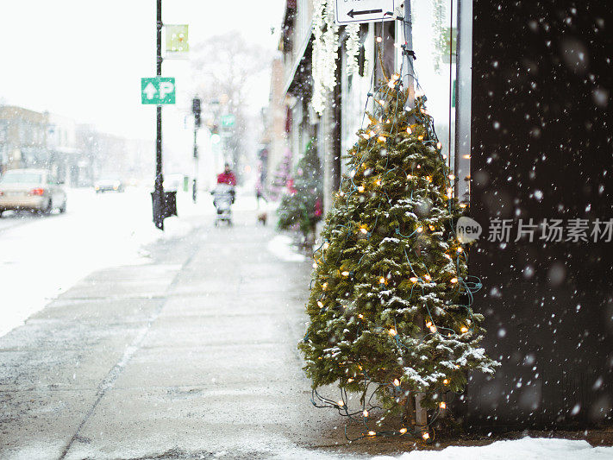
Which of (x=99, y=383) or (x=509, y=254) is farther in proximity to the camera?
(x=99, y=383)

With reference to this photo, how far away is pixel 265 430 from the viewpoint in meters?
4.30

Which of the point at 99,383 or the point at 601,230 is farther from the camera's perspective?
the point at 99,383

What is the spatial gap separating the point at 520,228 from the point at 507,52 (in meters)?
1.12

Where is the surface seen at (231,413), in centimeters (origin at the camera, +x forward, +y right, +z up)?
(458, -54, -132)

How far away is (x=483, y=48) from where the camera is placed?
4.06 meters

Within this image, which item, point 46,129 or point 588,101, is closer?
point 588,101

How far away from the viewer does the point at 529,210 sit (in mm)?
4118

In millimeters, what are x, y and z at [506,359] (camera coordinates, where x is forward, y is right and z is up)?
(4203, 1313, -849)

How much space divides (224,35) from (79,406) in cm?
4971

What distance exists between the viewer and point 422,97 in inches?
161

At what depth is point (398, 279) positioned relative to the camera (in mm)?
3878

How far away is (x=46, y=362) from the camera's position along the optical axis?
229 inches

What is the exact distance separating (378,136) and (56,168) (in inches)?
2838

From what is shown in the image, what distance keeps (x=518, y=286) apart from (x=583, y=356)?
2.24ft

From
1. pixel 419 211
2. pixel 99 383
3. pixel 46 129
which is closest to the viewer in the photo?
pixel 419 211

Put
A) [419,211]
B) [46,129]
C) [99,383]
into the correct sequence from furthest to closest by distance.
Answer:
[46,129] → [99,383] → [419,211]

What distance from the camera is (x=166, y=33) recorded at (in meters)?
16.5

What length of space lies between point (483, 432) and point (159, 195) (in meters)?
13.4

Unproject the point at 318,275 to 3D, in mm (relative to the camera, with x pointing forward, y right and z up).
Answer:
(4083, 77, -292)

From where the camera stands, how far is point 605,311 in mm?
4258

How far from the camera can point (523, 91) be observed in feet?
13.4

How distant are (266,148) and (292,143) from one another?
22410 millimetres
